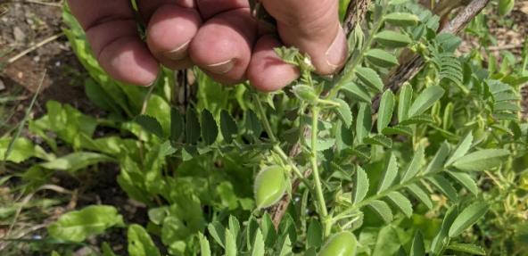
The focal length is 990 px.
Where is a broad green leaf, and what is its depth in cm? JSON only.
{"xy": [85, 223], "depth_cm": 47.8}
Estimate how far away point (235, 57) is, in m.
0.318
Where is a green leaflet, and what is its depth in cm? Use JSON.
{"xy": [482, 160], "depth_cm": 31.3}
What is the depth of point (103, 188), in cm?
52.8
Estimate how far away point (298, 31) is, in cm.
30.7
